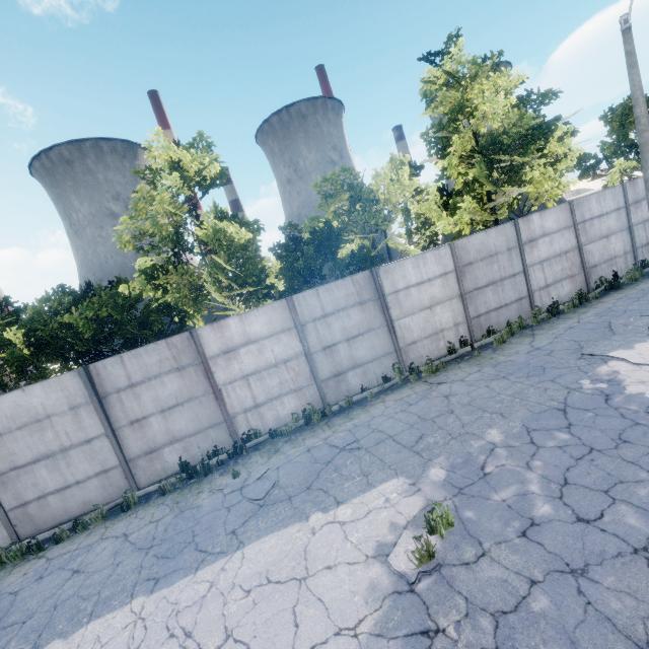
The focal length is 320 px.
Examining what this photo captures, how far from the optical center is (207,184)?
38.2 feet

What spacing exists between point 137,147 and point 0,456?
81.9m

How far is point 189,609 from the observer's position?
4781 mm

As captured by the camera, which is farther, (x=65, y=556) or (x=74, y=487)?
(x=74, y=487)

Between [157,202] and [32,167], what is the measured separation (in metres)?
81.8

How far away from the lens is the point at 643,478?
4.47m

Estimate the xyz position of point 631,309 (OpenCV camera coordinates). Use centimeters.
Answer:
(959, -46, 1014)

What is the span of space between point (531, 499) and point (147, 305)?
38.3ft

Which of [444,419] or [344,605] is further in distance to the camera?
[444,419]

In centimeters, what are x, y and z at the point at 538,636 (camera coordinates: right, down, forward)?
(211, 307, 319)

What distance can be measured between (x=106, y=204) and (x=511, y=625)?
82.6 m

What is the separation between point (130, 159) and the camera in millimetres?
69062

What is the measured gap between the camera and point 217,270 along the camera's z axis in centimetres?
1007

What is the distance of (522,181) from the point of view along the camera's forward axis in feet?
41.9

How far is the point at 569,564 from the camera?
3727mm

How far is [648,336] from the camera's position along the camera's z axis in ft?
26.9

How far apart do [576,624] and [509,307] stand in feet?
34.4

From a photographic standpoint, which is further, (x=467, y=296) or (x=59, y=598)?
(x=467, y=296)

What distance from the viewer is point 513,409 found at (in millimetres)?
7035

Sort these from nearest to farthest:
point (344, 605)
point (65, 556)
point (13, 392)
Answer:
point (344, 605), point (65, 556), point (13, 392)

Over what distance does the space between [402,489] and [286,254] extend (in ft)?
33.6

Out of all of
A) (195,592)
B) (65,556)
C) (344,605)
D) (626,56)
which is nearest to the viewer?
(344,605)

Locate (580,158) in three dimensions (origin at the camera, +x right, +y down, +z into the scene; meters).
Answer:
(16.55, -10.71, 20.97)
